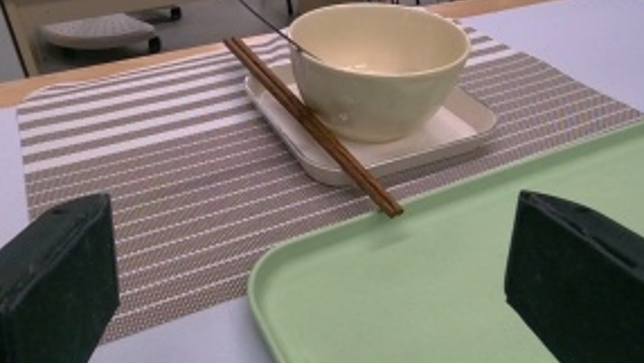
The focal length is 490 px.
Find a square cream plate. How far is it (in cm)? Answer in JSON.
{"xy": [455, 131], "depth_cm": 35.1}
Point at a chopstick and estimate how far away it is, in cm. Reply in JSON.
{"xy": [275, 86], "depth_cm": 36.3}
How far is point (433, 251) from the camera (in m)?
0.263
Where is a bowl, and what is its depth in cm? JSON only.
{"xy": [379, 50], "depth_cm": 37.8}
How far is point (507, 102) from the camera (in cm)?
39.1
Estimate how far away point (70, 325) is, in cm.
7.6
